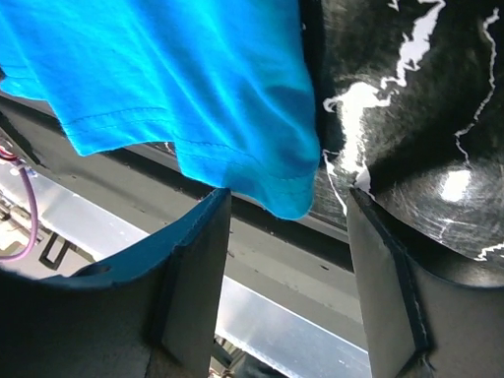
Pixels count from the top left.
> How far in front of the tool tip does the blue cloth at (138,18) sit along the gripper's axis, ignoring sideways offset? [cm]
Around 2.1 cm forward.
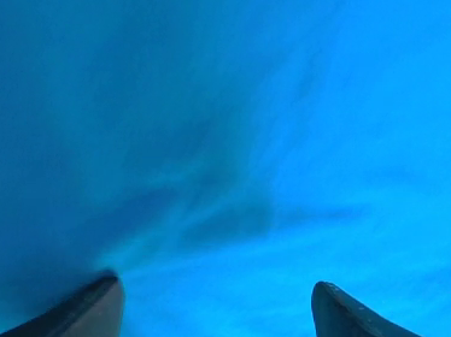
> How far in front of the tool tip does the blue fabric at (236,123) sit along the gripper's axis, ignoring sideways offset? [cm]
Around 3.4 cm forward.
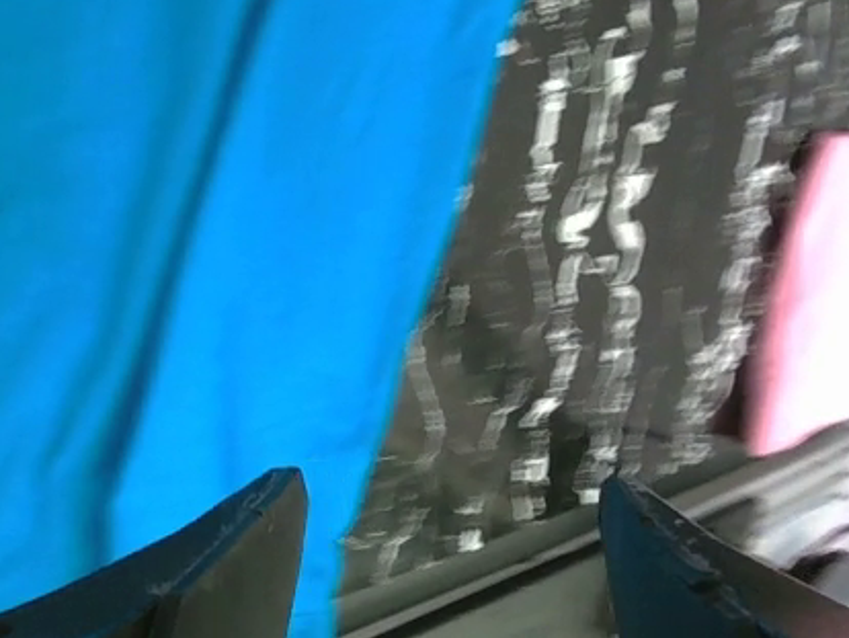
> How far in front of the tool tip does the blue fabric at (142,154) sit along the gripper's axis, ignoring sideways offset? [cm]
Around 13.8 cm forward.
